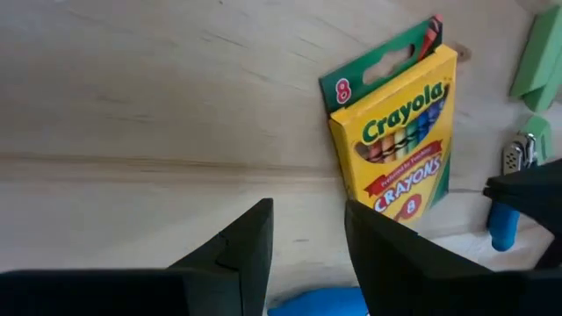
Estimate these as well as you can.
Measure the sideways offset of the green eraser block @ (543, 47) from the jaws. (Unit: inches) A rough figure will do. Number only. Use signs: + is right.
6
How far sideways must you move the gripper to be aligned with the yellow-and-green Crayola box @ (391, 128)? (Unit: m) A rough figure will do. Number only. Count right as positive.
0.04
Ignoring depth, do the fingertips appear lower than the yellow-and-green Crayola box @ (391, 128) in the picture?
yes
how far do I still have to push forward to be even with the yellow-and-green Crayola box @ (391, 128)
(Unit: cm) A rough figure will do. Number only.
3
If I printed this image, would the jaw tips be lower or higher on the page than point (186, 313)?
higher
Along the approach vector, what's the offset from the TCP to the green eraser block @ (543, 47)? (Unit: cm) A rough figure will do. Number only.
9
